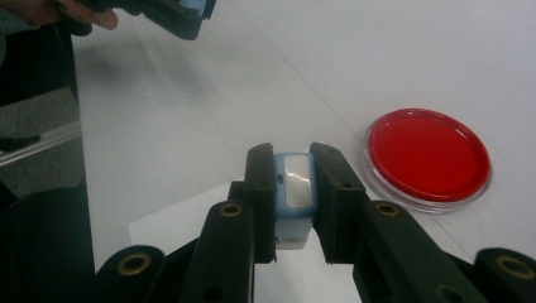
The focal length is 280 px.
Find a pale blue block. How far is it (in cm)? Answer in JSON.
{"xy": [295, 186], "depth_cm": 9.0}
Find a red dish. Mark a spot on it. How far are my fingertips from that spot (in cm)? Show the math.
Where the fingertips would meet: at (288, 172), depth ~ 11.2 cm
Red dish: at (427, 154), depth ~ 18.3 cm
Ahead = object depth - fingertip depth = 18.3 - 11.2 = 7.1 cm
Right of the fingertips ~ 9.9 cm
Down from the fingertips ~ -0.6 cm
Straight-line distance = sqrt(ahead**2 + right**2 + down**2) = sqrt(7.1**2 + 9.9**2 + (-0.6)**2) = 12.2 cm
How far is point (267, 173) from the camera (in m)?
0.084
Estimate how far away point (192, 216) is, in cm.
18.3
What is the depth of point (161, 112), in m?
0.243
